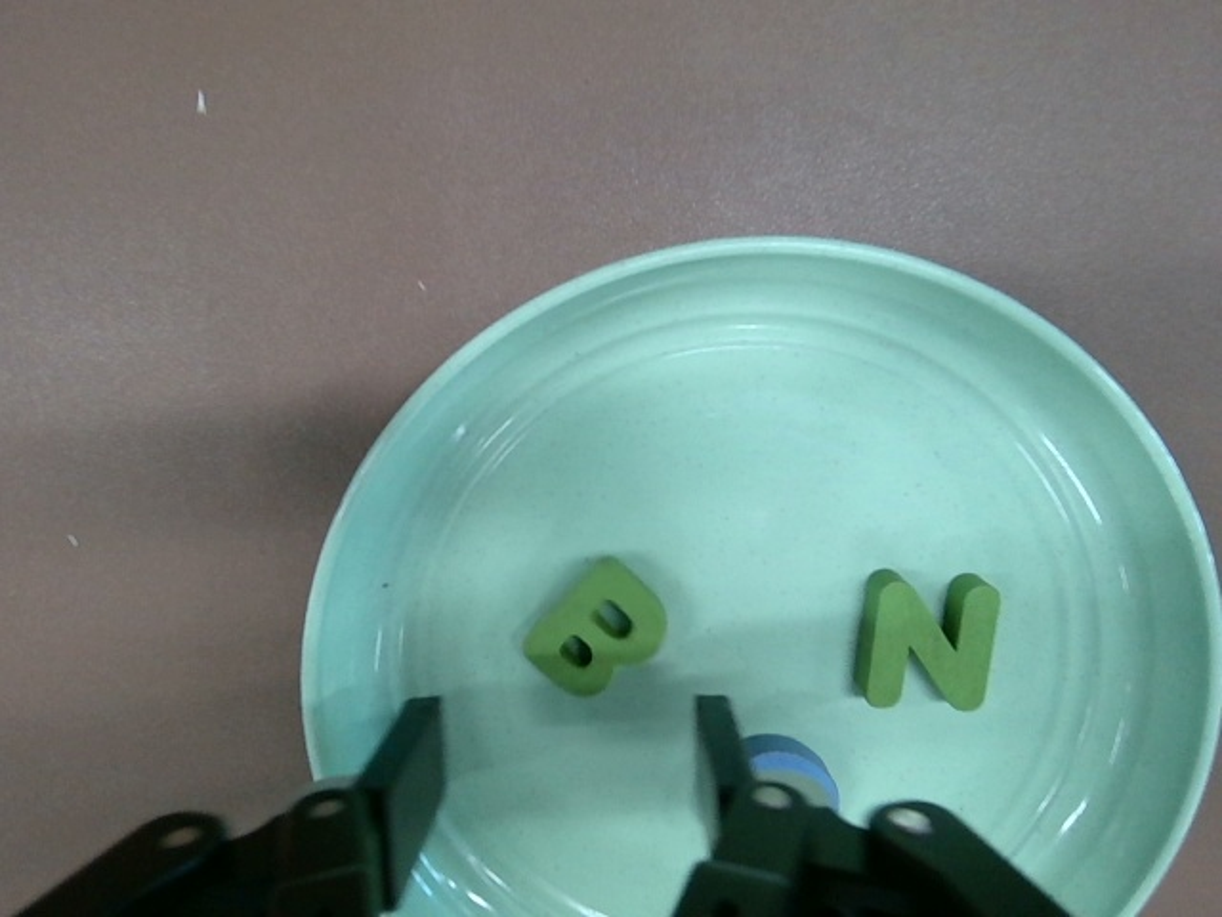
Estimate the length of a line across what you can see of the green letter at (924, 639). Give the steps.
Physical size ≈ 3.1 cm
Opposite edges: (859, 637), (991, 643)
Size in pixels = √((991 - 859)² + (643 - 637)²) = 132 px
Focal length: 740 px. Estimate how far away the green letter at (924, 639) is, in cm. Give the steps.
Distance from the camera = focal length · physical size / size in pixels = 740 · 3.1 / 132 = 17.4 cm
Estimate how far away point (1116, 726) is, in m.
0.17
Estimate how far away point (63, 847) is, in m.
0.20
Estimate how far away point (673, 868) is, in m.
0.19
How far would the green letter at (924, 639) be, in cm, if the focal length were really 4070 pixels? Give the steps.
Distance from the camera = focal length · physical size / size in pixels = 4070 · 3.1 / 132 = 95.6 cm
